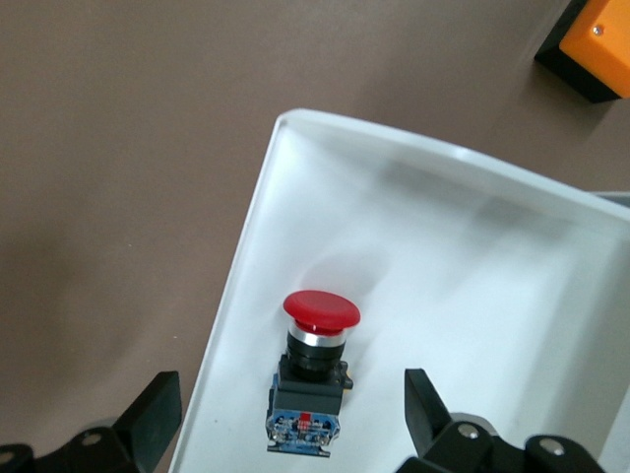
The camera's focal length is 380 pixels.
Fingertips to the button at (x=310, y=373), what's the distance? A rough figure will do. 2 centimeters
